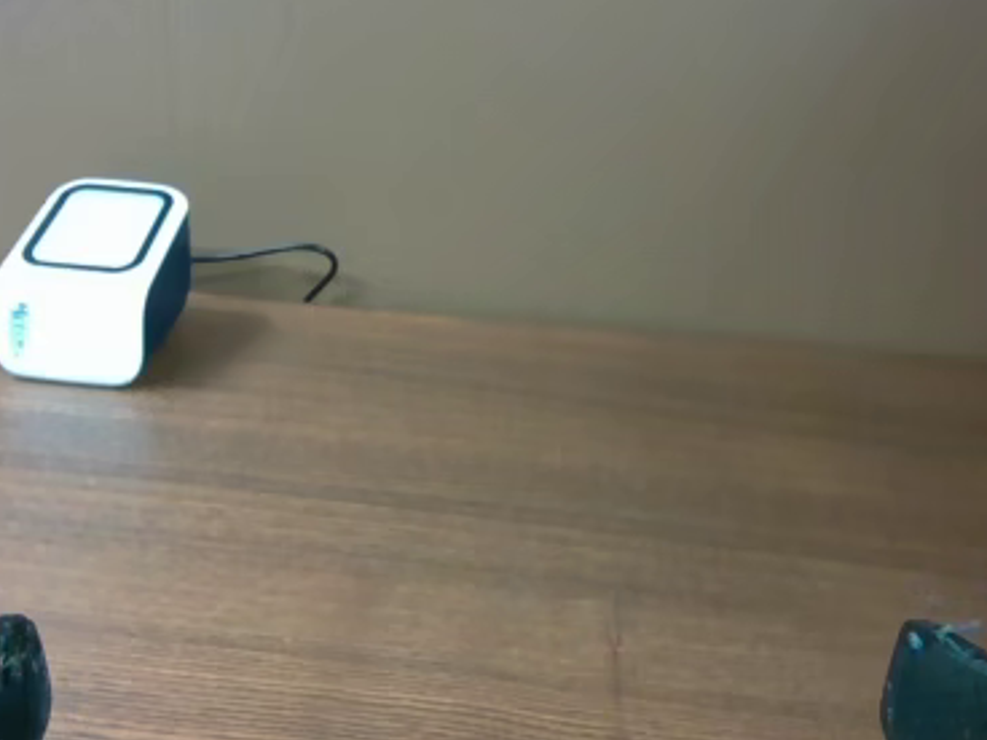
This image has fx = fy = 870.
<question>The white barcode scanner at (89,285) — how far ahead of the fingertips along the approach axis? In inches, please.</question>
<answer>About 15.0 in.</answer>
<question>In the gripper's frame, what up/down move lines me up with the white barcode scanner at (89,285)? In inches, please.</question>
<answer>Down 4.1 in.</answer>
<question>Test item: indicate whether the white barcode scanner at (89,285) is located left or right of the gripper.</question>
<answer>Left.</answer>
